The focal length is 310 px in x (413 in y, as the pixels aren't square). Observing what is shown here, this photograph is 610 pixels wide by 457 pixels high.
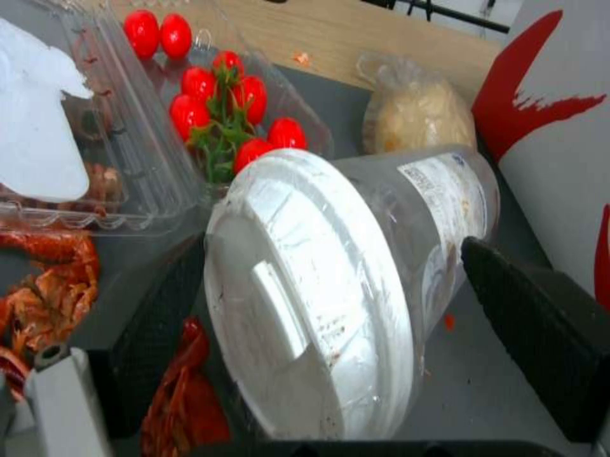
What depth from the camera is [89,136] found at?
0.580 ft

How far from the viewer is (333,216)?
0.090 m

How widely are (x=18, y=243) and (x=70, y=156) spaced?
40 mm

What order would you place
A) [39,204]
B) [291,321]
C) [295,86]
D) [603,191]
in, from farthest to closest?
[295,86] → [603,191] → [39,204] → [291,321]

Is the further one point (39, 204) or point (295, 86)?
point (295, 86)

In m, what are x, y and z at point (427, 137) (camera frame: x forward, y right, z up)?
(0.230, 0.092, 0.053)

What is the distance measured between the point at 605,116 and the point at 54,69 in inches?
12.61

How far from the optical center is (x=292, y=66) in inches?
13.30

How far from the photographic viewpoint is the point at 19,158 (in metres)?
0.134

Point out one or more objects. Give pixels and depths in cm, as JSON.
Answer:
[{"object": "lidded cup", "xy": [343, 280], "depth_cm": 8.6}]

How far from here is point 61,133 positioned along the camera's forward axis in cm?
15.9

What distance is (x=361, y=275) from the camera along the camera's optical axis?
0.282 ft

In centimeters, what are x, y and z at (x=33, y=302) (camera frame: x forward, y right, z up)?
(12.3, -11.0, -2.2)

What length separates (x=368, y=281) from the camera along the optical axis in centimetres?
8.6

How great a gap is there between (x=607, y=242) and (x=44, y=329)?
0.907 ft

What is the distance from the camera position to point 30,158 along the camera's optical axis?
13.8 centimetres

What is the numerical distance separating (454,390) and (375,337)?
105 mm
